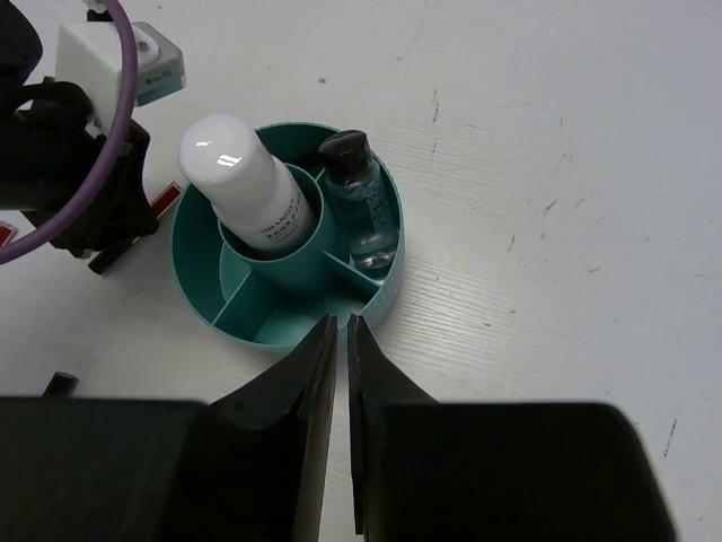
Prompt: Estimate the true distance between point <637, 150> and the white bottle at <243, 186>. [mm] Roughly is fine.
Response: 328

Prompt: I'd like to know which is nearer the camera: the white bottle at <243, 186> or point <272, 315>.
Response: white bottle at <243, 186>

Prompt: From point <632, 44>, how far is point <679, 117>? [mm] Roughly is fine.
Response: 80

Prompt: How far is point <131, 387> to point <272, 315>? [mm] Roughly is fine.
Response: 137

Prompt: From where this photo was taken, how far away is point <637, 150>? [mm] Roughly is fine.
Response: 357

Prompt: Find the depth of point <131, 387>. [mm] Roughly is fine.
Response: 356

Prompt: Distance, point <618, 250> to point <660, 190>? [mm] Roughly is fine.
Response: 62

